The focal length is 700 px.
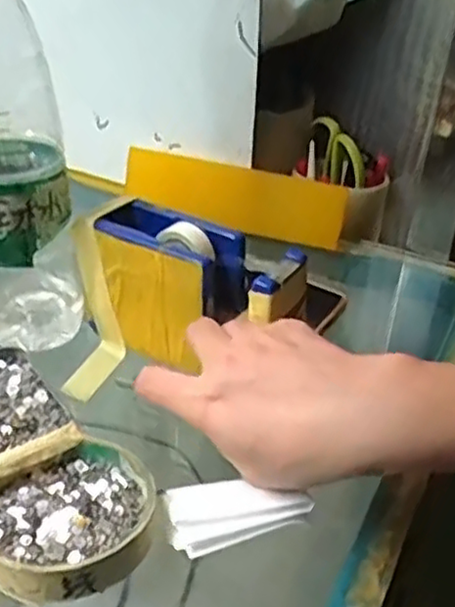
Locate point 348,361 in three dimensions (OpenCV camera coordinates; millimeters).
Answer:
(53, 26, 304)

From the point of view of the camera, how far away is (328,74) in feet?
2.16

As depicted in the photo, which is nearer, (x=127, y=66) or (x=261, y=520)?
(x=261, y=520)

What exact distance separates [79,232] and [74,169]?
27.1 cm

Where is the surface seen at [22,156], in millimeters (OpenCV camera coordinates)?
(-122, -86, 438)

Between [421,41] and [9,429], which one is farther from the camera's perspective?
[421,41]

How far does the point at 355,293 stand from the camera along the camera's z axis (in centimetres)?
61.6

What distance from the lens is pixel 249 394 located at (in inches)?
12.29

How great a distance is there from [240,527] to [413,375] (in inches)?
4.16

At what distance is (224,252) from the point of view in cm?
41.4

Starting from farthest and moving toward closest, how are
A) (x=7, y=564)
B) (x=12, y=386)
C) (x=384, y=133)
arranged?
(x=384, y=133), (x=12, y=386), (x=7, y=564)

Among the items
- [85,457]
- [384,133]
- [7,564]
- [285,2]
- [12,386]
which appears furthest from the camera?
[384,133]

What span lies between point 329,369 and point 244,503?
3.18 inches

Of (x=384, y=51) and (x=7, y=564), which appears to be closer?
(x=7, y=564)

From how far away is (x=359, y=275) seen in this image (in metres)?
0.60

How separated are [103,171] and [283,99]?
18.6cm

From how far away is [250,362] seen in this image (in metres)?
0.32

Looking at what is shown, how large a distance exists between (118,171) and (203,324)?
1.080 ft

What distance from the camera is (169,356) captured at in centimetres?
42.7

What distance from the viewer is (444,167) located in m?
0.57

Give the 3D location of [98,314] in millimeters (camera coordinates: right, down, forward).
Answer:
(-80, 8, 445)

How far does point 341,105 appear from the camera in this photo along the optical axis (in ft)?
2.17

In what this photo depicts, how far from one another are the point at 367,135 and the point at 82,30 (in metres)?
0.26
